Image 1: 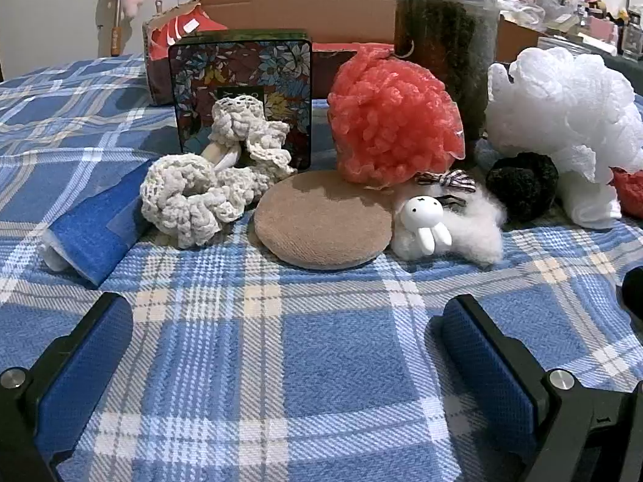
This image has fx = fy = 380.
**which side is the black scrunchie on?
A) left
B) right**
B

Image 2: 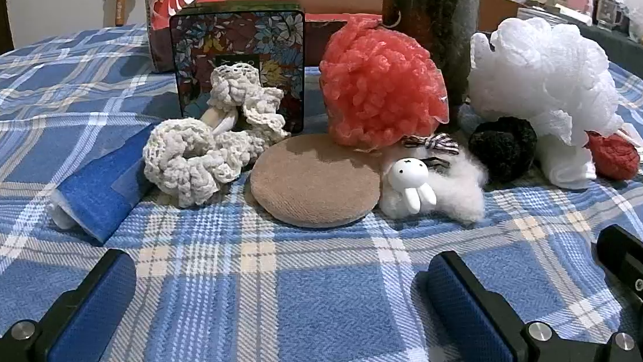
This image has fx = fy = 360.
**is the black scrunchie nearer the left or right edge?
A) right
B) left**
A

